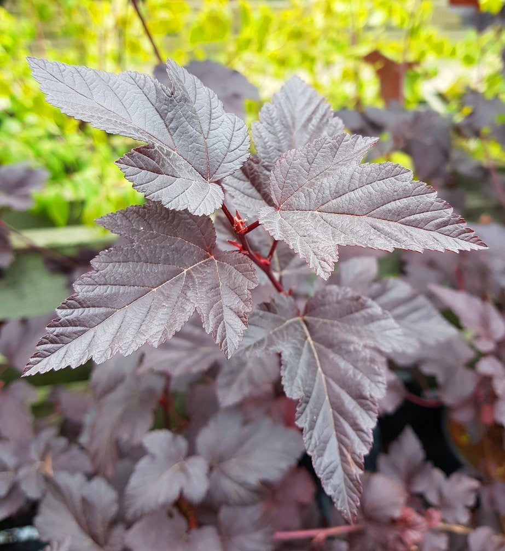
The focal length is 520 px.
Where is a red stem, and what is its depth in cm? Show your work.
Position in the image: (316, 533)
Opposite edges: (273, 537), (361, 527)
Apparent size = √((361 - 273)² + (537 - 527)²) = 89 px
Physical size ≈ 4.5 cm
Depth = focal length × physical size / apparent size = 520 × 4.5 / 89 = 26.3 cm
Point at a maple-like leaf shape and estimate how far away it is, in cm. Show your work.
Position in the image: (150, 289)
Opposite edges: (26, 365), (236, 252)
Apparent size = √((236 - 26)² + (365 - 252)²) = 238 px
Physical size ≈ 7.5 cm
Depth = focal length × physical size / apparent size = 520 × 7.5 / 238 = 16.4 cm
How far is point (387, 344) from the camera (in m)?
0.198
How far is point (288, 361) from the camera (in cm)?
18.6
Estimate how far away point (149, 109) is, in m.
0.162
